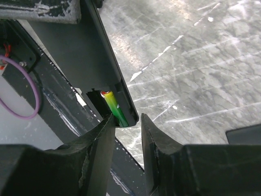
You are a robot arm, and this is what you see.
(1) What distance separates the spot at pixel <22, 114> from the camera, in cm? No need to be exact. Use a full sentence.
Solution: Measured from the camera, the spot at pixel <22, 114> is 38 centimetres away.
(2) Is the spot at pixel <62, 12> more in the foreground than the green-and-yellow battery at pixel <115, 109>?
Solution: yes
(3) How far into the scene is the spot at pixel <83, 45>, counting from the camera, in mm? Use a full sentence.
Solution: The depth of the spot at pixel <83, 45> is 93 millimetres.
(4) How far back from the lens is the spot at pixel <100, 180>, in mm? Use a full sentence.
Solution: Measured from the camera, the spot at pixel <100, 180> is 84 millimetres away.
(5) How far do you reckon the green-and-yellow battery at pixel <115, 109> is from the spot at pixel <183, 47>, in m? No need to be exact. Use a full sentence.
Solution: Measured in 3D, the distance from the green-and-yellow battery at pixel <115, 109> to the spot at pixel <183, 47> is 0.17 metres.
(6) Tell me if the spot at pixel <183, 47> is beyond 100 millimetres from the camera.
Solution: yes
